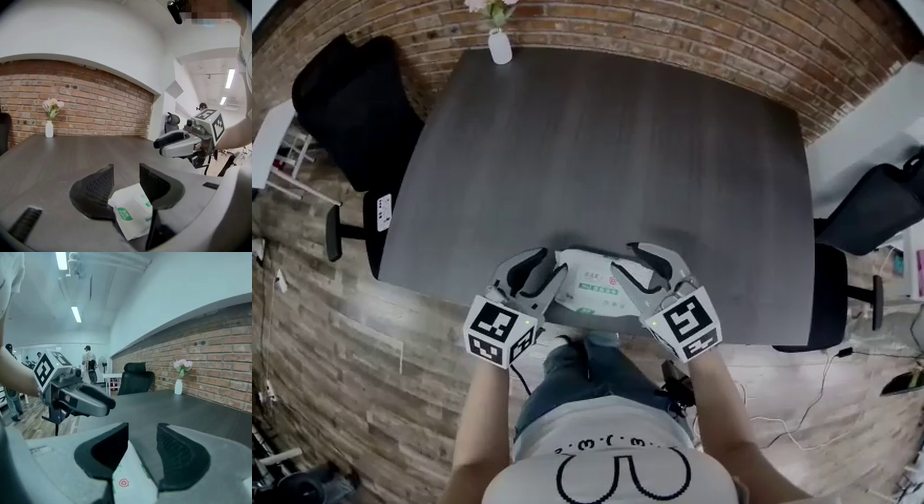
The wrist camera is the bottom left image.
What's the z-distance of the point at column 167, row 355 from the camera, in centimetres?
Around 94.0 centimetres.

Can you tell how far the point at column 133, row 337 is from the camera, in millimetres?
Around 1550 millimetres.

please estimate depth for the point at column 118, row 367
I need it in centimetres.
Around 340.8 centimetres.

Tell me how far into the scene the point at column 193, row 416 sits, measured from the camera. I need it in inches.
Around 13.6 inches.

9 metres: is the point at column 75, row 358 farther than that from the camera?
No.

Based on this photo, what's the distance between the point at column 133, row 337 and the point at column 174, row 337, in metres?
Around 0.889 metres.

